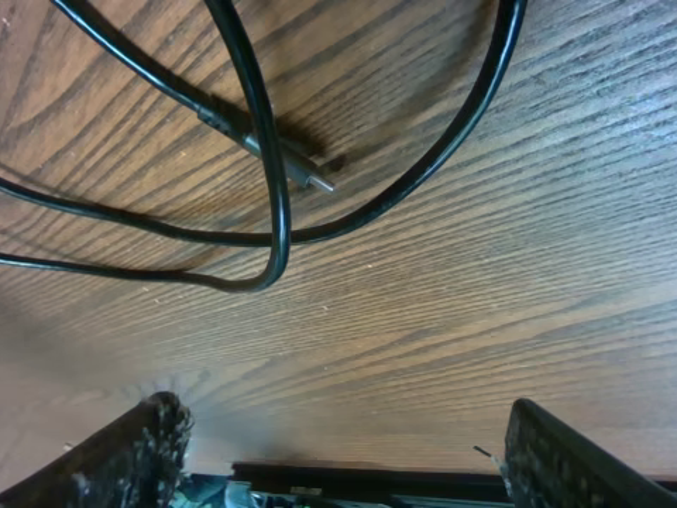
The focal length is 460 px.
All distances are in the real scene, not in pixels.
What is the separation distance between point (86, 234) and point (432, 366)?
0.175 meters

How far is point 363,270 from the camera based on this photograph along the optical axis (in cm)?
17.8

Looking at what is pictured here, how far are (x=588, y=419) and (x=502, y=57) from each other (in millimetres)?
210

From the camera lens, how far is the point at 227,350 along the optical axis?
0.913 ft

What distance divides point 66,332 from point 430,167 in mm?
309

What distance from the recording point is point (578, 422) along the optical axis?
0.237 m

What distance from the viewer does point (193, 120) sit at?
139 millimetres

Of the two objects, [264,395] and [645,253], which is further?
[264,395]

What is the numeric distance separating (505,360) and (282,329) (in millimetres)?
109

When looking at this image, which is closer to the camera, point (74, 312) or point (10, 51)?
point (10, 51)

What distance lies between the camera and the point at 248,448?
479mm

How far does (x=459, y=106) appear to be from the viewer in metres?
0.113

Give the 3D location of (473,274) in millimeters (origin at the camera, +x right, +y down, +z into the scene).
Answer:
(48, 7, 163)

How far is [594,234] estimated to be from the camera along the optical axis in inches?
5.28

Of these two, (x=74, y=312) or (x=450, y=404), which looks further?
(x=74, y=312)

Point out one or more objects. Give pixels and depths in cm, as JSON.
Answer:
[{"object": "small plug", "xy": [309, 171], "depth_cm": 13.2}]

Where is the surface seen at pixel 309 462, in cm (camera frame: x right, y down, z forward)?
(-2.9, 20.9, 46.1)

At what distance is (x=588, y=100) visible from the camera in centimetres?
10.3
